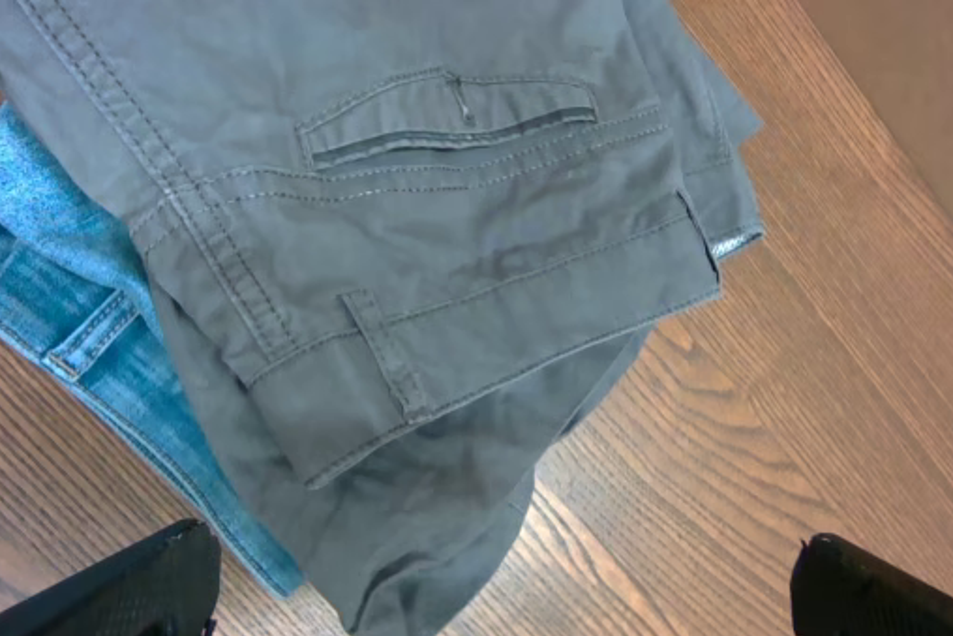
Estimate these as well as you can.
How far to the side of the end effector does the denim at (17, 241) lie (cm)? 16.6 to the left
Which direction and how far sideways to align the fingertips with the grey cloth at (423, 184) (cm)? 3.1 to the left
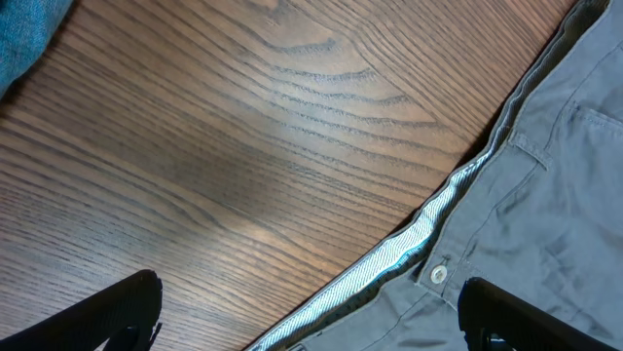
How far to the side of the end effector does the grey shorts at (518, 225) lie (cm)? 17.9 to the right
Which direction and how far sideways to align the fingertips with the blue denim at (31, 18) (cm)? 11.6 to the left
